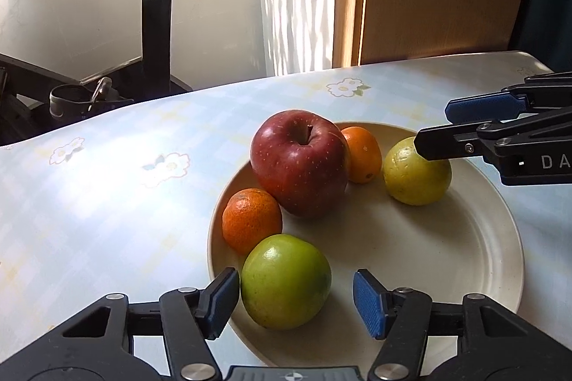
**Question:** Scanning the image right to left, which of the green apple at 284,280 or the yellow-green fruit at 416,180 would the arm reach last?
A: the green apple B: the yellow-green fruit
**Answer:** A

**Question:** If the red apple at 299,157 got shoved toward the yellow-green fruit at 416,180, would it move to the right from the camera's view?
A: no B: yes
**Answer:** B

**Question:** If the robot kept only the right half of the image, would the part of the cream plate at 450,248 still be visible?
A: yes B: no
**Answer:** A

